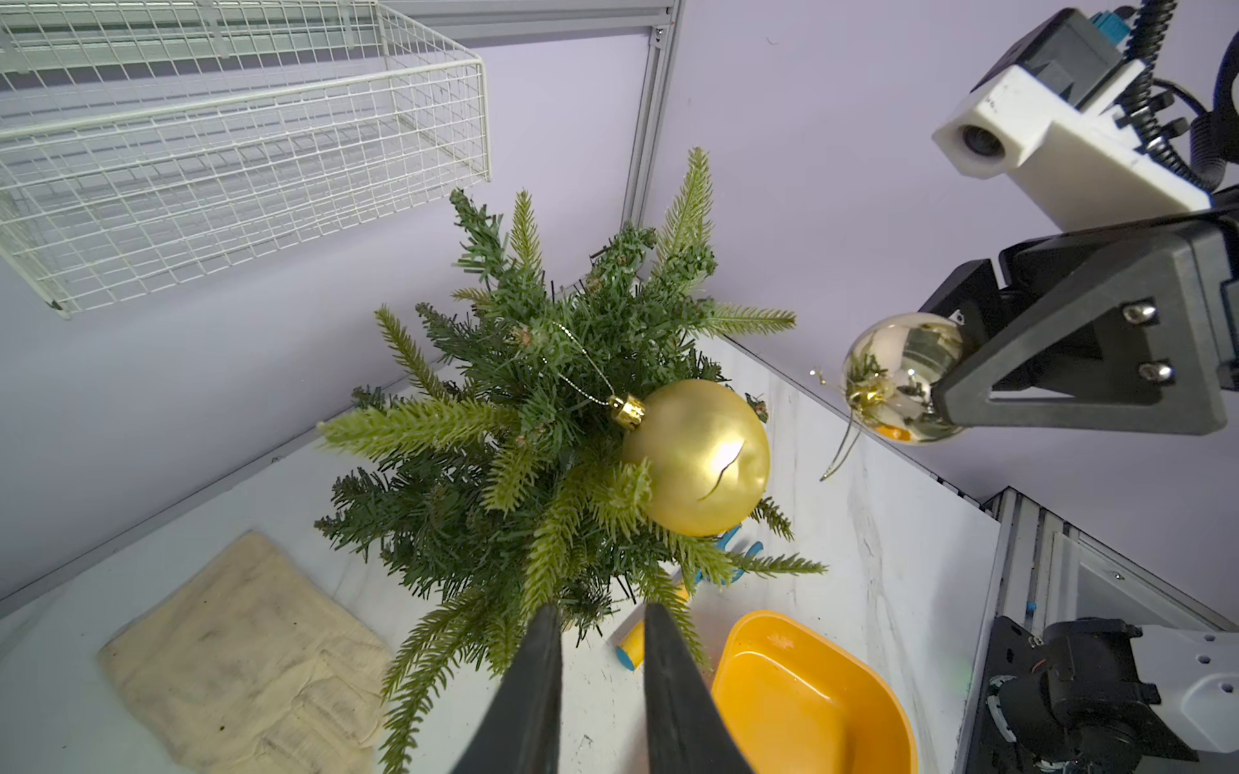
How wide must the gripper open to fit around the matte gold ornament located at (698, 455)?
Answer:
Roughly 46 millimeters
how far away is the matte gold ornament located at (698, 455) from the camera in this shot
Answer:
Roughly 153 millimeters
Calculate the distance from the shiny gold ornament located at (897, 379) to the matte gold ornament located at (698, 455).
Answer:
Roughly 113 millimeters
